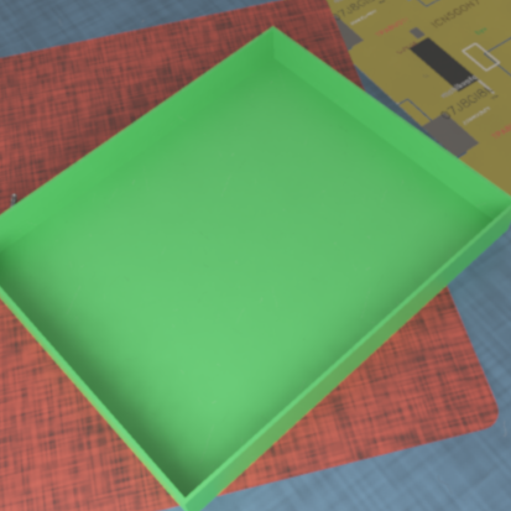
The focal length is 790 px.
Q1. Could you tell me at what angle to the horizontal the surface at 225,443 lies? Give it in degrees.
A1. 0

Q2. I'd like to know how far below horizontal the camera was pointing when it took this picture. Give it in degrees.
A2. 58

